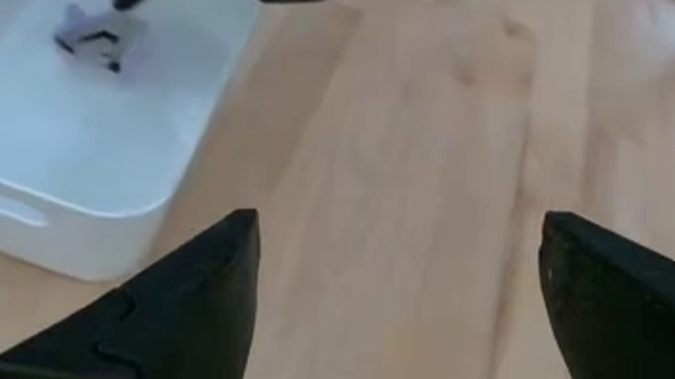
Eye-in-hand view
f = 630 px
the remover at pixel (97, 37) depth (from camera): 0.354 metres
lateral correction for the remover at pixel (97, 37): left
